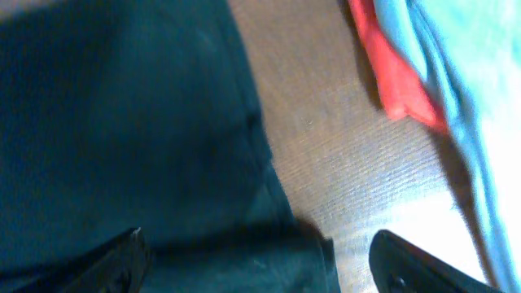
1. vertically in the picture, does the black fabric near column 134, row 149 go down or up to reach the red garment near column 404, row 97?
Up
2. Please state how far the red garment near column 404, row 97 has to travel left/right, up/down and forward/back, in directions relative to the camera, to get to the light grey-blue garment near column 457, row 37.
2.0 centimetres to the right / 2.8 centimetres up / 1.4 centimetres back
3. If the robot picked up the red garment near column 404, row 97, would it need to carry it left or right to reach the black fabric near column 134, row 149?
Left
